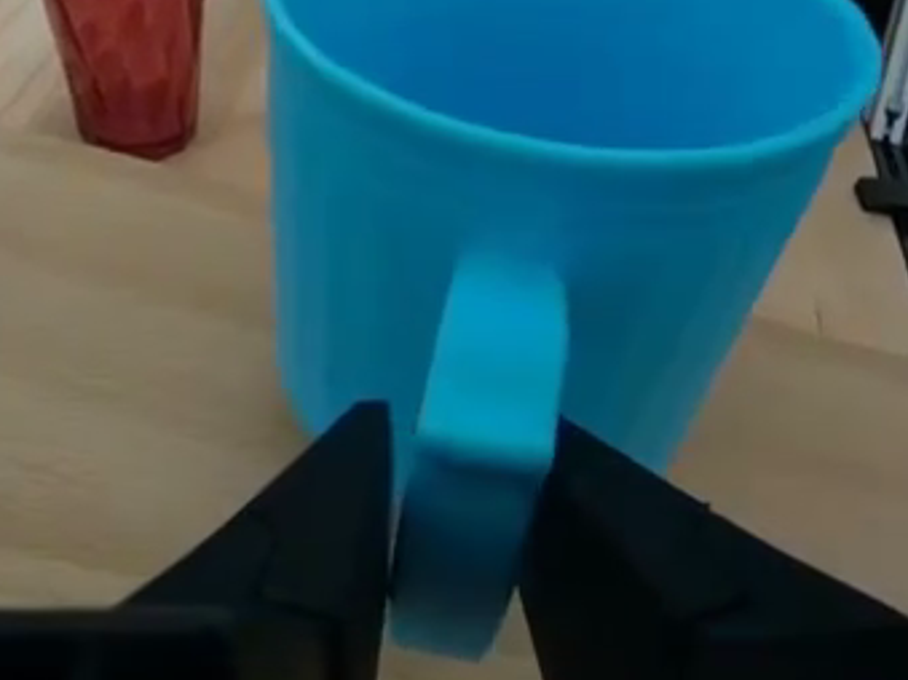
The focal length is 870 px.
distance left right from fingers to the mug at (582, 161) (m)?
Right by 0.013m

